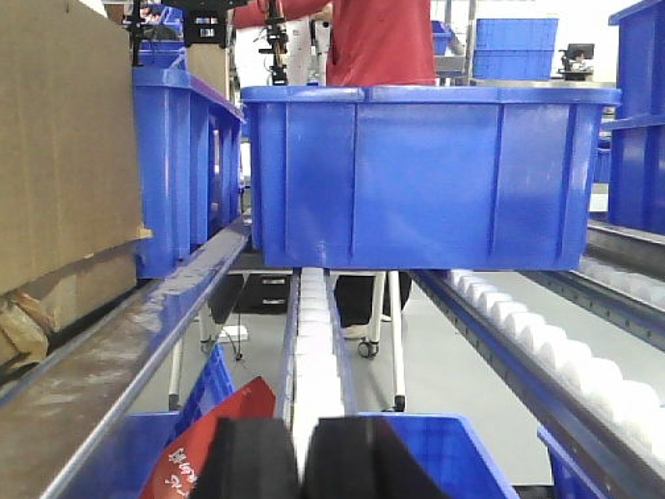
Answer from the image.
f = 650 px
Would the blue bin at <380, 177> go between two walls 29cm apart? Reply YES or NO.
YES

Can you tell how far the blue bin at <380, 177> is from the camera? A rough figure will do.
About 63cm

The blue bin at <380, 177> — how long is it? A rough figure will do.
About 32cm

